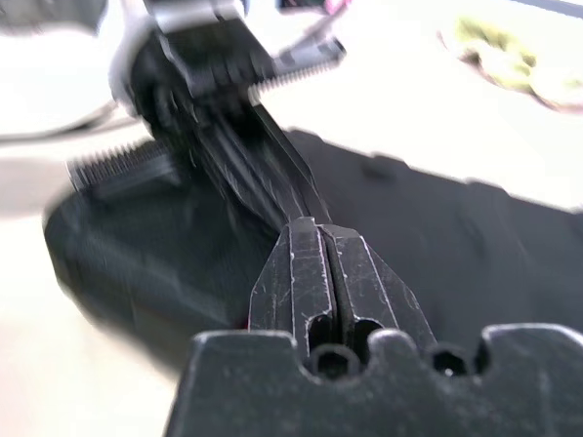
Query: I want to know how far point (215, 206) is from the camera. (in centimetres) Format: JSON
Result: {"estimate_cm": 15.9}
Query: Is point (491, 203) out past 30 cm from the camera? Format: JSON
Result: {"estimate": false}
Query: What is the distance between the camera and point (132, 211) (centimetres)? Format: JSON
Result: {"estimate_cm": 15.8}
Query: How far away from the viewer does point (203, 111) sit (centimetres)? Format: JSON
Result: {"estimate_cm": 14.7}
